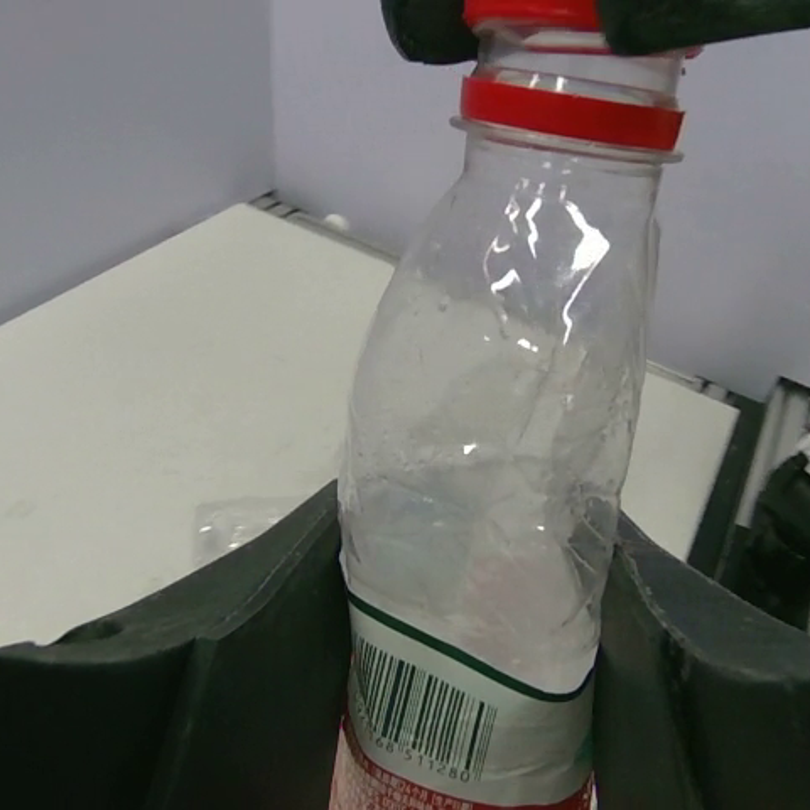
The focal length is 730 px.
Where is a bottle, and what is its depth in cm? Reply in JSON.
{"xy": [505, 350], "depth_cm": 9.5}
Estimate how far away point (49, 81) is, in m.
0.681
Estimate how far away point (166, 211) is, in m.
0.885
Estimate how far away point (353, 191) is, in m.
0.996
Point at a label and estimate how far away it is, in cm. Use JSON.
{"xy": [464, 741], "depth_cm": 10.2}
